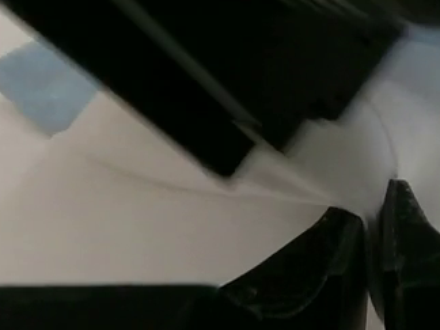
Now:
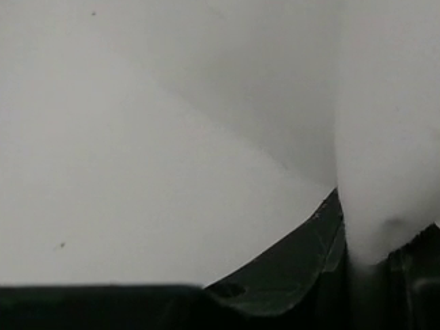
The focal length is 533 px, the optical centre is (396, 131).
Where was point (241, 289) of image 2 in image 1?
on the gripper
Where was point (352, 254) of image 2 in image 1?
on the gripper
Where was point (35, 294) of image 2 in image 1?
on the gripper
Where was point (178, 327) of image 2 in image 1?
on the gripper
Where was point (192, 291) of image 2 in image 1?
on the gripper
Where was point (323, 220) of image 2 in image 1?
on the gripper
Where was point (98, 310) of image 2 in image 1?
on the gripper
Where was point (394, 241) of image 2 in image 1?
on the gripper
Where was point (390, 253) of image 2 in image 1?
on the gripper
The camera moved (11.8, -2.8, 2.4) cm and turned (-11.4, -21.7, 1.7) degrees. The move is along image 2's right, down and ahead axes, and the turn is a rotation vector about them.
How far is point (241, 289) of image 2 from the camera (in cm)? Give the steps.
Same point in image 1: it moves with the camera, so can't triangulate
Estimated depth ≈ 7.4 cm
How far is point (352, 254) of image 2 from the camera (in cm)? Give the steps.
Same point in image 1: it moves with the camera, so can't triangulate
Estimated depth ≈ 9.8 cm
